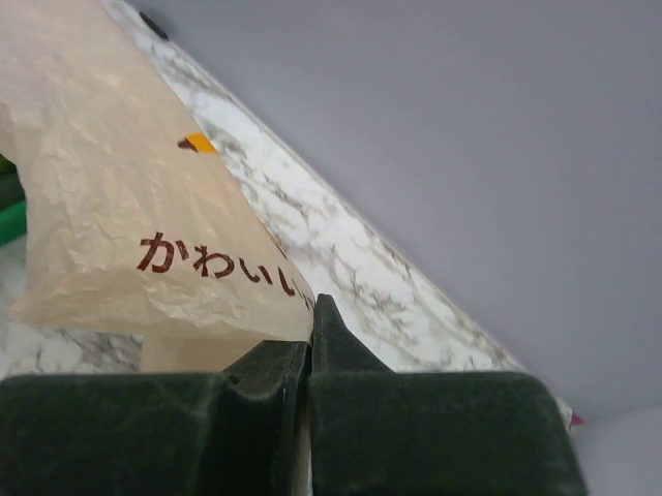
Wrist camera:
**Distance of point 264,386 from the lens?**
I'd estimate 70 mm.

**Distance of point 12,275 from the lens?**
I'd estimate 452 mm.

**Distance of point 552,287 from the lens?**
I'd estimate 558 mm.

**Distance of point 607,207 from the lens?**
I'd estimate 461 mm.

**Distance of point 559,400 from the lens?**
I'd estimate 655 mm.

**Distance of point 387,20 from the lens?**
I'd estimate 499 mm.

